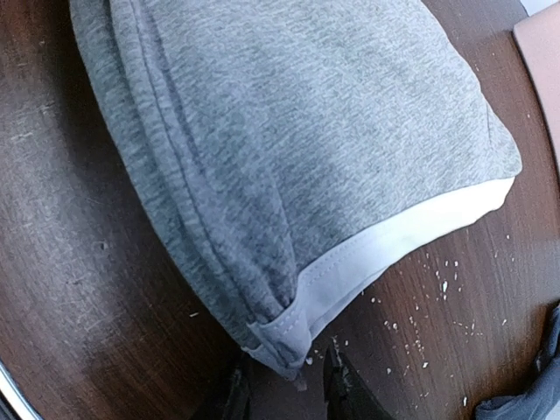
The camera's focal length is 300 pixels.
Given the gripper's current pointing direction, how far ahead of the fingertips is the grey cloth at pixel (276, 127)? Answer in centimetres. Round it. 3 centimetres
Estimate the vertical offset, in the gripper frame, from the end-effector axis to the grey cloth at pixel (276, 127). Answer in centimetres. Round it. up 7 centimetres
